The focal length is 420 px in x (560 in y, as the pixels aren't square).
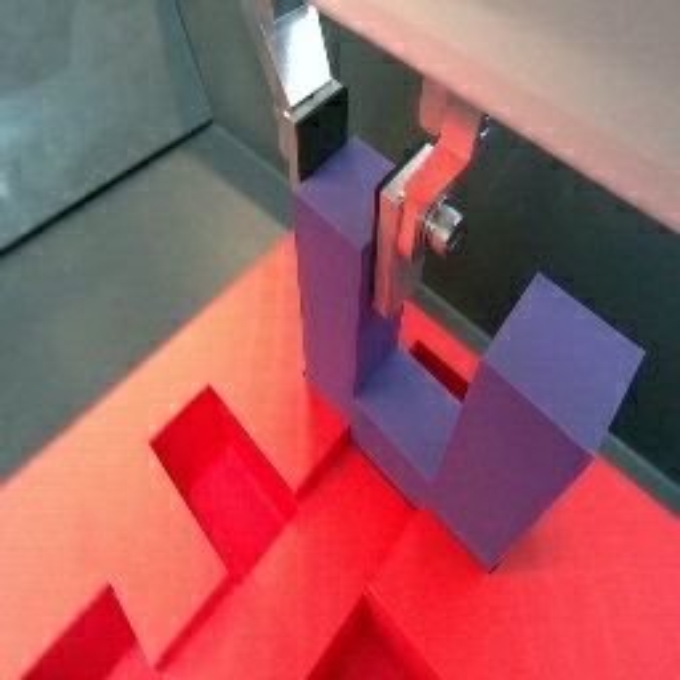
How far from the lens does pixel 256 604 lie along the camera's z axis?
16.0 cm

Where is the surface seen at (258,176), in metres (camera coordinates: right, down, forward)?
(-0.067, -0.111, 0.374)

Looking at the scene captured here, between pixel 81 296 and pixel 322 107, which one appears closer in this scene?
pixel 322 107

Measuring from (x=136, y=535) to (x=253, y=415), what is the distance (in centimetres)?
6.0

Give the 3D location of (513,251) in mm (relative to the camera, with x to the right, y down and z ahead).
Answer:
(110, -40, 250)

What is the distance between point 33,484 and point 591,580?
228 mm

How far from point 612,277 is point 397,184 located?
168 mm

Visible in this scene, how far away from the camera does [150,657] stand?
0.473 ft

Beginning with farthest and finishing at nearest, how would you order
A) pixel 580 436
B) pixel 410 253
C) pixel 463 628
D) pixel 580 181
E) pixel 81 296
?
pixel 81 296 → pixel 580 181 → pixel 463 628 → pixel 410 253 → pixel 580 436

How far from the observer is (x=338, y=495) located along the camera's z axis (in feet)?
0.594

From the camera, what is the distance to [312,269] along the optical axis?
15.2cm

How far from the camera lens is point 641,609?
146 millimetres

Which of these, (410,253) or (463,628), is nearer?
(410,253)

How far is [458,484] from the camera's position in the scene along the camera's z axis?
0.486ft

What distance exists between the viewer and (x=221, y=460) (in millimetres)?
230

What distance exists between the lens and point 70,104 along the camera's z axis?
1.192ft

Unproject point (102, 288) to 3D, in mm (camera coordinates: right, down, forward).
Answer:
(-175, -29, 313)

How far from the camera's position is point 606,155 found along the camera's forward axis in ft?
0.204

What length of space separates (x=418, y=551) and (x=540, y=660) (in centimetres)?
4.7

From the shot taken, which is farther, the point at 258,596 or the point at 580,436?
the point at 258,596

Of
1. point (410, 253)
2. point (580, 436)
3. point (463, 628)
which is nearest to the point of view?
point (580, 436)

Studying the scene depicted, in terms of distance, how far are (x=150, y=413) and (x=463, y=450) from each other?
142 mm

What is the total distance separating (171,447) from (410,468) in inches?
4.49
